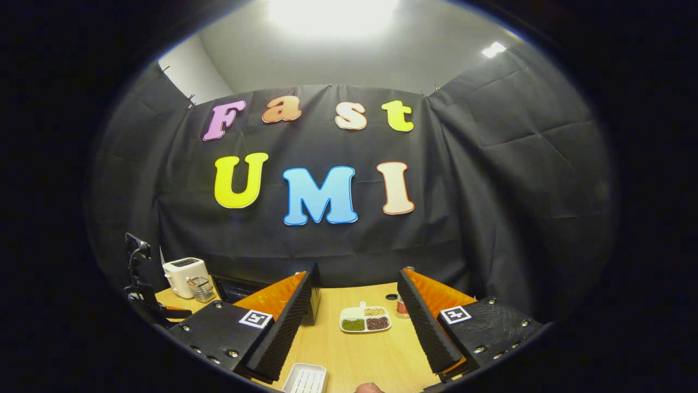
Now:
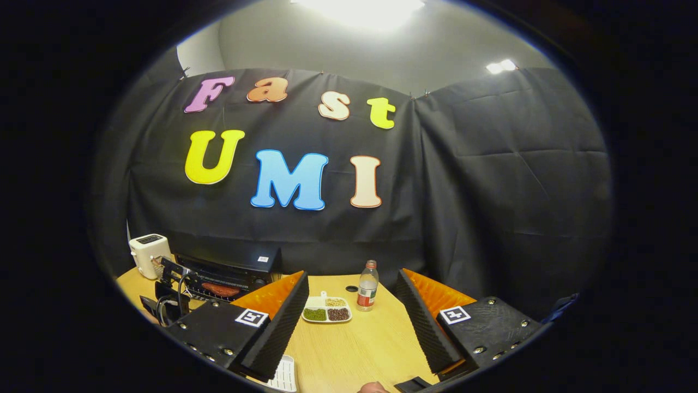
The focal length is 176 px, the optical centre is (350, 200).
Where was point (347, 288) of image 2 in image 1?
[386, 297]
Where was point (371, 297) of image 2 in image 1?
hidden
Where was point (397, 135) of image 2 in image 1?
[418, 136]
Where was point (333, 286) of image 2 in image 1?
[372, 296]
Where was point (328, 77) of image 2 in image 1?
[337, 89]
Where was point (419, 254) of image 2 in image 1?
[459, 254]
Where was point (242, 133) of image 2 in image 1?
[265, 155]
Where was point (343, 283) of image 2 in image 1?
[382, 291]
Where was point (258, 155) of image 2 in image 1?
[285, 174]
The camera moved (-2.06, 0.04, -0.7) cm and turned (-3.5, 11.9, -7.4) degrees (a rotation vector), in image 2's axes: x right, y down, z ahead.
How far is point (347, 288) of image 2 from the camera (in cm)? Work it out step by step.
In image 1: (386, 297)
Lens distortion: too large to triangulate
Estimated depth ~ 61.5 cm
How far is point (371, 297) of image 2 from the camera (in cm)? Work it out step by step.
In image 1: hidden, so can't triangulate
Estimated depth ~ 45.3 cm
